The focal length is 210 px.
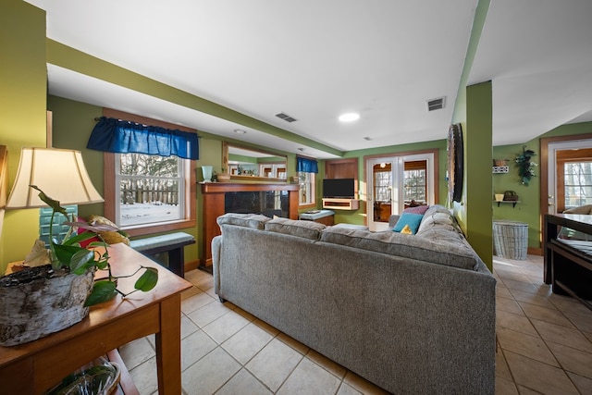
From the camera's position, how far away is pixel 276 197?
4.46 metres

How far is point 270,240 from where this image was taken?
165 centimetres

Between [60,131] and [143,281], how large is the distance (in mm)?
2428

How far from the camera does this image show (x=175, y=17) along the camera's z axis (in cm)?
134

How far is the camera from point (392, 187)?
514cm

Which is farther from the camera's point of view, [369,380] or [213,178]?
[213,178]

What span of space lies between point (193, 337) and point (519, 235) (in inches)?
189

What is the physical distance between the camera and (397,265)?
1.11 metres

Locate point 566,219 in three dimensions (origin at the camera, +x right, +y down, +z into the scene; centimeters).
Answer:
(273, 22, 209)

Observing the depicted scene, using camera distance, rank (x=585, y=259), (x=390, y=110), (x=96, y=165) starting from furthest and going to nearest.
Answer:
1. (x=390, y=110)
2. (x=96, y=165)
3. (x=585, y=259)

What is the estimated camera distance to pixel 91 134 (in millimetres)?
2234

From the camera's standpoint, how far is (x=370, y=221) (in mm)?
5438

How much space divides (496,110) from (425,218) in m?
1.47

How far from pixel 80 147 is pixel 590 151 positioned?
7.31 m

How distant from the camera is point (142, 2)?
48.9 inches

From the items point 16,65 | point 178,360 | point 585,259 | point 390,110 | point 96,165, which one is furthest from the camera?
point 390,110

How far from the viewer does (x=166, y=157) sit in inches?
116

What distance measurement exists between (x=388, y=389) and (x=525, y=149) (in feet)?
16.3

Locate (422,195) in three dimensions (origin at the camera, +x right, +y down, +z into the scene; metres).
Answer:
(2.95, -0.04, 4.82)

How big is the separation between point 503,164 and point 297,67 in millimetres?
4507

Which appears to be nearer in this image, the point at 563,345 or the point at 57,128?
the point at 563,345

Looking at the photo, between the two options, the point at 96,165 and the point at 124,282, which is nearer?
the point at 124,282

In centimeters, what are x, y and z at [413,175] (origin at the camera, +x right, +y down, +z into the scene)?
(280, -53, 490)
